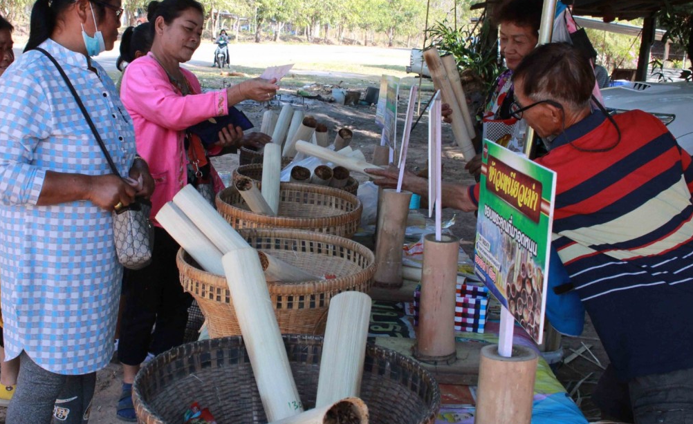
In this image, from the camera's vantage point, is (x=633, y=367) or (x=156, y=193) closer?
(x=633, y=367)

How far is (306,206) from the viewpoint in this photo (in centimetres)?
306

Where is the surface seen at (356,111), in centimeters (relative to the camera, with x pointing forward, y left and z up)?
(1472, -22, 219)

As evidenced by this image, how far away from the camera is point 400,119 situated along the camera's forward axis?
1357 cm

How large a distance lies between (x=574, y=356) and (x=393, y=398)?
2.52m

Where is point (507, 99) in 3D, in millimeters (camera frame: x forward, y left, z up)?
(3016, -718, 503)

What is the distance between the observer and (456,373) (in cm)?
200

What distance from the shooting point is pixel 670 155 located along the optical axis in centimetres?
173

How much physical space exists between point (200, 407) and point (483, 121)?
209 centimetres

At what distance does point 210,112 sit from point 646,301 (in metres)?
1.67

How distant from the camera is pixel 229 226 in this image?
1.90m

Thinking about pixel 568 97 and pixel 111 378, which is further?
pixel 111 378

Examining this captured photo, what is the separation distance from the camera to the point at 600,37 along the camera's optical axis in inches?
1291

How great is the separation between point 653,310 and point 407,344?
761 mm

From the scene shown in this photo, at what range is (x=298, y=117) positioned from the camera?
13.8ft

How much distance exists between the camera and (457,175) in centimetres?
931

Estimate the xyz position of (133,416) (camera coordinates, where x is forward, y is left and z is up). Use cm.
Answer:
(288, 90, -86)

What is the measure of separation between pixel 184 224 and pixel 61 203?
0.33 m

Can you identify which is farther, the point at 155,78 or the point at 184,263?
the point at 155,78

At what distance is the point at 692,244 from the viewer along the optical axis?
67.9 inches

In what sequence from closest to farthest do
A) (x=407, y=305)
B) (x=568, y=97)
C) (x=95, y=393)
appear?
(x=568, y=97)
(x=407, y=305)
(x=95, y=393)

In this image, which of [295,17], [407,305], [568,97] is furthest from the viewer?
[295,17]

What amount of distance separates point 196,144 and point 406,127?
3.14 feet
